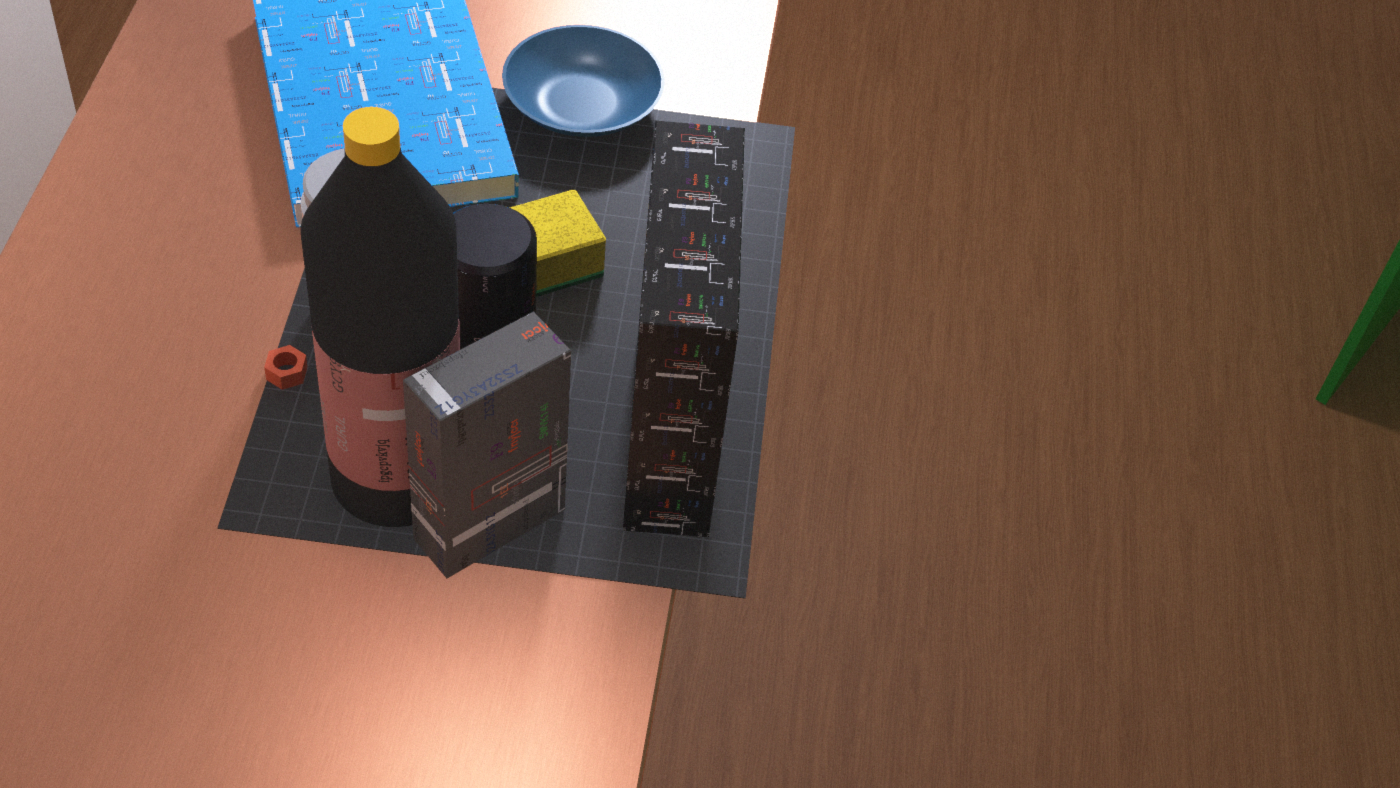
The range from the camera to the bowl located at (583,80) is 150cm.
Measured from the camera, the point at (437,461) is 110cm away.
The 3D distance between the point at (255,556) and the box located at (685,328) comes to 33cm.
Measured in 3D, the distance from the bowl located at (583,80) to the bottle located at (376,309) is 50cm.
The box located at (685,328) lies at roughly 106cm from the camera.
Comparing the point at (255,556) with the point at (363,268), the nearer to the camera is the point at (363,268).
Going straight from the point at (561,463) to the point at (539,473) covers 2cm.
